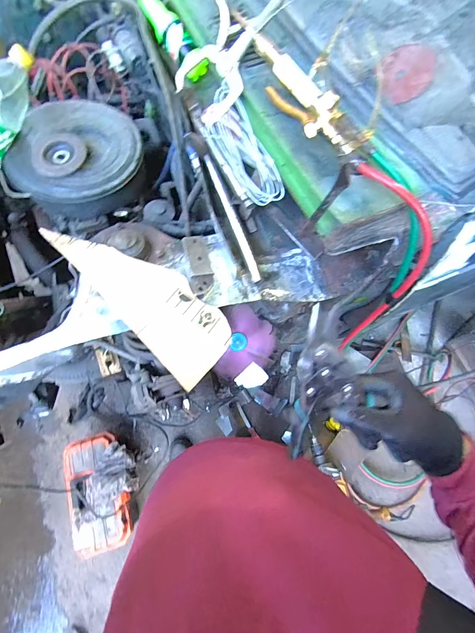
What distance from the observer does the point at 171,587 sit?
0.26 m

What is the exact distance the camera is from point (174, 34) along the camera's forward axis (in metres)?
0.67

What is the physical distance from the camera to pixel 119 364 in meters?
1.36

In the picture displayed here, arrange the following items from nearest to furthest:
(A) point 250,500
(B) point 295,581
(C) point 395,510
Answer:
(B) point 295,581 → (A) point 250,500 → (C) point 395,510

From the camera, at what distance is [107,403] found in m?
1.41

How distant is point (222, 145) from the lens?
0.55 metres

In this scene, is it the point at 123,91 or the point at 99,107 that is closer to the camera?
the point at 99,107

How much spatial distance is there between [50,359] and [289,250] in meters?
0.49

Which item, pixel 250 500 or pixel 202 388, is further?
pixel 202 388

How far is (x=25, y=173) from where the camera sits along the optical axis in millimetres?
565

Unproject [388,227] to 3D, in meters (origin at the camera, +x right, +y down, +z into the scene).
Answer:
(0.260, -0.153, 0.540)

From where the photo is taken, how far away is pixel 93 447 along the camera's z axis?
1.20m

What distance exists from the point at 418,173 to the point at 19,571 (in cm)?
187.7

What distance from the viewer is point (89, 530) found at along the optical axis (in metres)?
1.11

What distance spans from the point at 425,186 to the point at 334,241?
6.96 inches

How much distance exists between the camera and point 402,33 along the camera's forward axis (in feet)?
1.71

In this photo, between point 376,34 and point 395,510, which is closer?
point 376,34

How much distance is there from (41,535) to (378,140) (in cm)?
176.2

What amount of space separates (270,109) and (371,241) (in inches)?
11.59

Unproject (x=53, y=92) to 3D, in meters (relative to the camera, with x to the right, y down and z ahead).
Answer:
(-0.461, -0.560, 0.786)

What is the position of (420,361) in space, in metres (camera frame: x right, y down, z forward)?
(0.926, 0.227, 1.578)

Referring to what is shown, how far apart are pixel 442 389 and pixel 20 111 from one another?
5.887ft

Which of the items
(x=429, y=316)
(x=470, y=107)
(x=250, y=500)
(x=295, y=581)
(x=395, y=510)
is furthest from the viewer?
(x=429, y=316)
